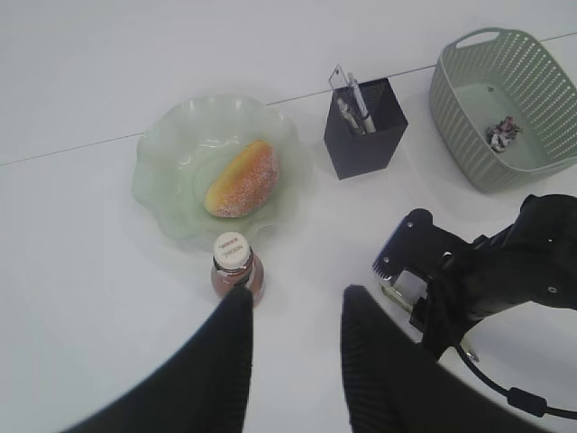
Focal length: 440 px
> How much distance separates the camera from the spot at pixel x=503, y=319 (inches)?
The camera is 21.2 inches from the spot at pixel x=503, y=319.
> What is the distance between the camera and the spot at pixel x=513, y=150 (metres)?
Somewhere near 0.635 metres.
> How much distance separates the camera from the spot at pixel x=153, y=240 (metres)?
The camera is 0.566 metres from the spot at pixel x=153, y=240.
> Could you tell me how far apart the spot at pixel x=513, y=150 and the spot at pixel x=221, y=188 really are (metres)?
About 0.416 metres, straight-line.
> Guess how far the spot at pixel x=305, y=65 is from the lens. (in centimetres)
The spot at pixel x=305, y=65 sits about 69.3 centimetres away.
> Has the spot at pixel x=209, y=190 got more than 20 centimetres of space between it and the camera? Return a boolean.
True
